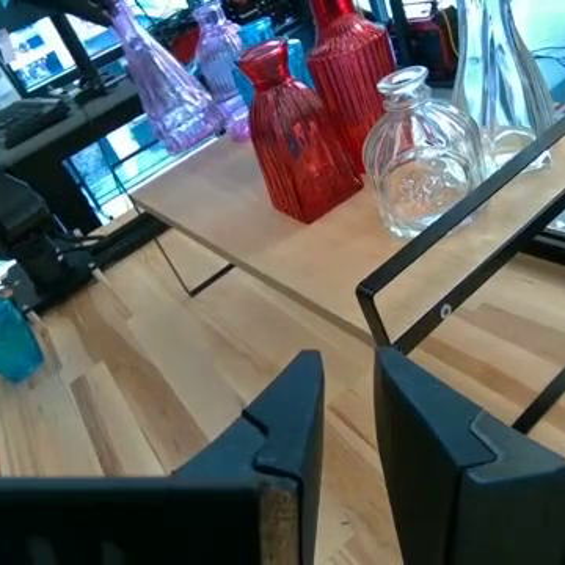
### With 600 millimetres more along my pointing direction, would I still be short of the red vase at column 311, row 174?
no

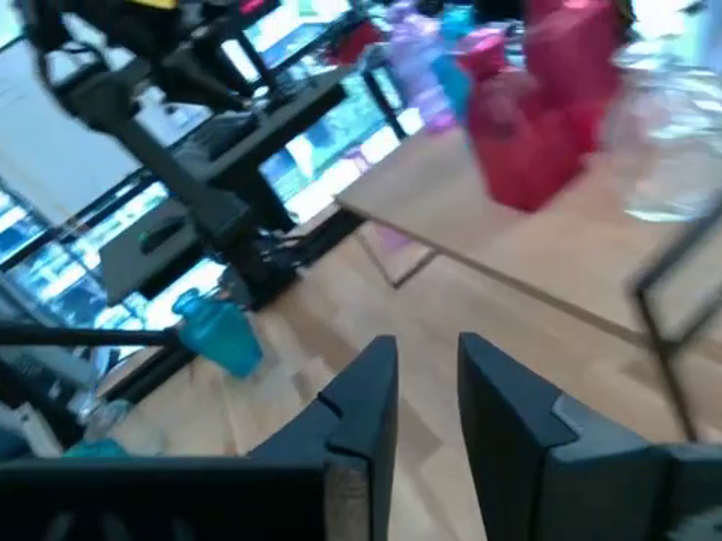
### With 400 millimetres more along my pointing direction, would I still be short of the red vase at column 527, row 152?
no

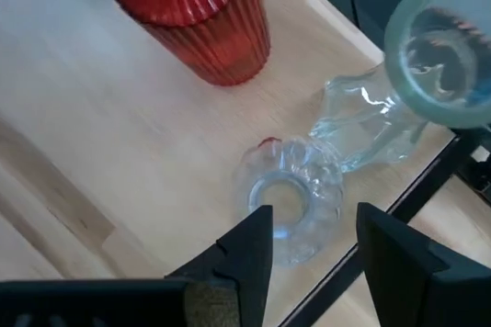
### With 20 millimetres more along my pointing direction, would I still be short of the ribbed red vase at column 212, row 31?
yes

